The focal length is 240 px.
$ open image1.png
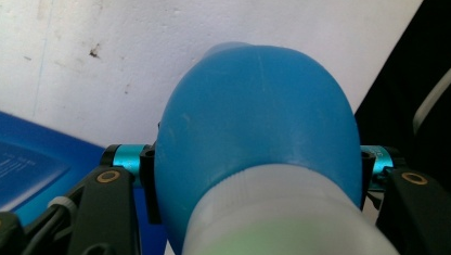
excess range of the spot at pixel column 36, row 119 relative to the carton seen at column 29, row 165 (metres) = 0.051
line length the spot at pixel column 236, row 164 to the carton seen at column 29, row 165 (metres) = 0.183
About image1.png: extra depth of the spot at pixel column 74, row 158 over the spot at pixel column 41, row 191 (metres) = 0.045
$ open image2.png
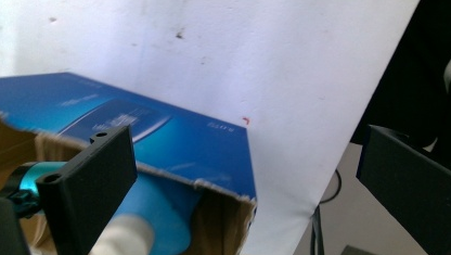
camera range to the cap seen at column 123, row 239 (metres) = 0.135
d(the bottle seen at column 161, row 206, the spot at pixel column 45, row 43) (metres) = 0.277
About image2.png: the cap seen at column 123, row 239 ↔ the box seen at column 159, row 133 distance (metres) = 0.098
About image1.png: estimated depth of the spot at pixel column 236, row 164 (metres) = 0.073
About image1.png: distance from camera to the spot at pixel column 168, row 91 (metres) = 0.226
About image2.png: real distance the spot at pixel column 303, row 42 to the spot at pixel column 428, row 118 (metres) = 0.281
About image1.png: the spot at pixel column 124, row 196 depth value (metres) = 0.074
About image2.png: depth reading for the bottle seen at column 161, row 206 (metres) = 0.160
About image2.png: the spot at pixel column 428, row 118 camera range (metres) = 0.391
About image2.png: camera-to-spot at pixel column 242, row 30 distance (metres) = 0.284
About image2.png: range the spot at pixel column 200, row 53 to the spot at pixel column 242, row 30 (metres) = 0.057
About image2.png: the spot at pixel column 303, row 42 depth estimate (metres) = 0.287
